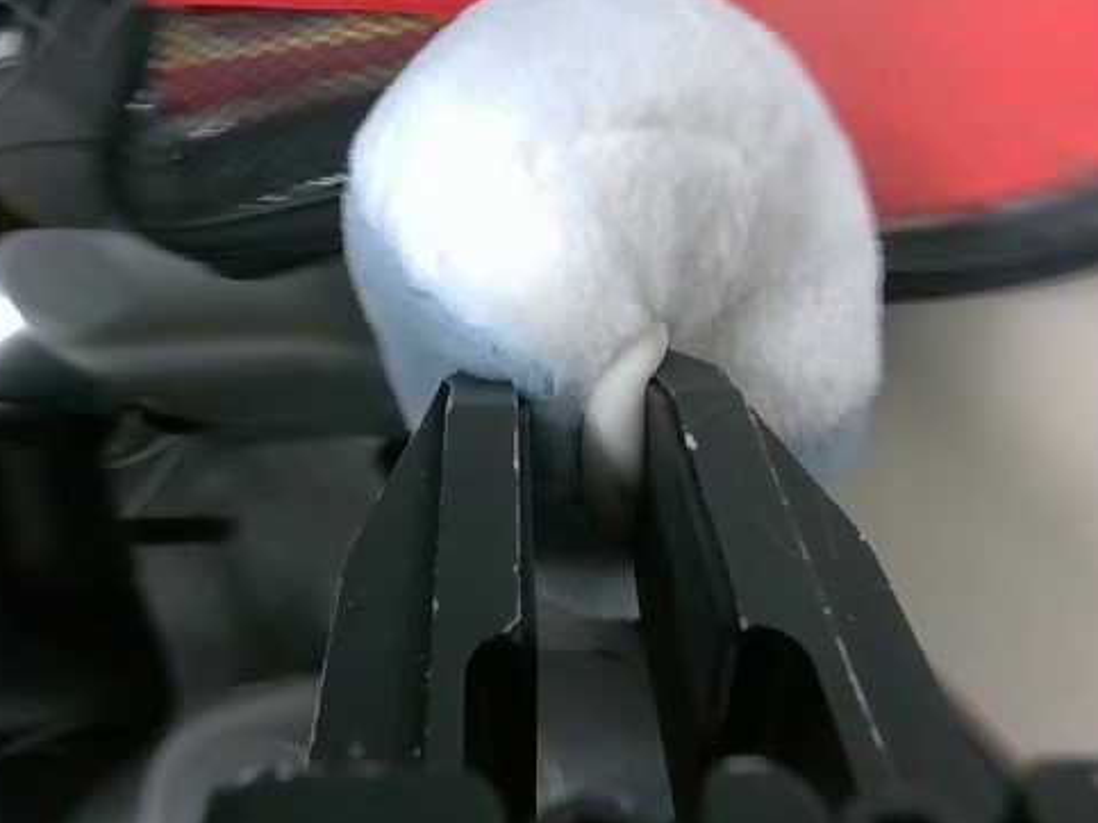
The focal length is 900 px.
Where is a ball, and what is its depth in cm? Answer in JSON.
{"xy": [610, 194], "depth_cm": 8.5}
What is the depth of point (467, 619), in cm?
6.1
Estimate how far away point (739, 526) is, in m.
0.067
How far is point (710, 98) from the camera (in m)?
0.092
